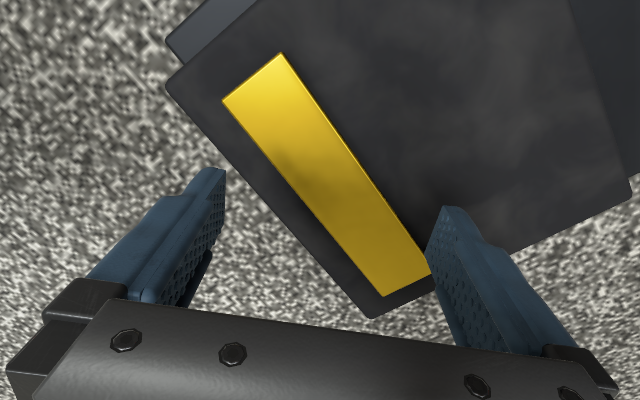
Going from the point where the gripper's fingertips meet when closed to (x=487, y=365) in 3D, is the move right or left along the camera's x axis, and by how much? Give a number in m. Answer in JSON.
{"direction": "right", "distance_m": 0.027}

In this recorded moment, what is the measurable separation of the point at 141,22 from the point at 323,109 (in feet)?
0.617

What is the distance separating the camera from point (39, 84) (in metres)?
0.308

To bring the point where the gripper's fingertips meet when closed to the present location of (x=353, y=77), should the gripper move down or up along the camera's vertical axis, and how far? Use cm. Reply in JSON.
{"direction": "up", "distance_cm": 8.4}

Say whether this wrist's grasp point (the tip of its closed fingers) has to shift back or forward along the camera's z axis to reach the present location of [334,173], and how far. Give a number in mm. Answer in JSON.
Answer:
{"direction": "forward", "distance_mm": 79}

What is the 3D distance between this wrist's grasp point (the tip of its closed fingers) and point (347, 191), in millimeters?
88

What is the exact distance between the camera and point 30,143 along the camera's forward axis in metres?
0.335

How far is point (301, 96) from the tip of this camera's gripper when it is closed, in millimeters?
91

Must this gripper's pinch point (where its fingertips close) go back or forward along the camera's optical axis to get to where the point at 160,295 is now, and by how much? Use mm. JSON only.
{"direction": "back", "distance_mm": 70}

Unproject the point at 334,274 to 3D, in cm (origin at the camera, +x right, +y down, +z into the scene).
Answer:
(1.2, 6.3, 28.7)

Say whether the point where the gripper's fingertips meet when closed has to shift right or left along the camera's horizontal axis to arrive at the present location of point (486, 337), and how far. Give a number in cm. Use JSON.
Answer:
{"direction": "right", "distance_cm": 4.6}

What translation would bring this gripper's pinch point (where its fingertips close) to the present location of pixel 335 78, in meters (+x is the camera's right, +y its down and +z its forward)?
(0.005, -0.083, 0.060)

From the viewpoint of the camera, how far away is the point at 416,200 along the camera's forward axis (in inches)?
9.93

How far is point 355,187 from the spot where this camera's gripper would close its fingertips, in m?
0.088

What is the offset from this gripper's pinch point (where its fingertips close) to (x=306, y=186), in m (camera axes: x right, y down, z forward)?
(-0.014, -0.016, 0.085)

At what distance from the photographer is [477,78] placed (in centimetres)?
21.1

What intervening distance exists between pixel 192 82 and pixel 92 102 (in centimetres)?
16.3

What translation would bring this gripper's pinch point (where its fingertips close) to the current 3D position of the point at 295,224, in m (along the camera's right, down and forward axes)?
(-0.024, 0.013, 0.112)

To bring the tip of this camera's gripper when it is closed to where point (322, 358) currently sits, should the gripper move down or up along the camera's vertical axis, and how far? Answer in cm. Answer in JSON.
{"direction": "down", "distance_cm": 2.2}

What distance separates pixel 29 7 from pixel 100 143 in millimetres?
119
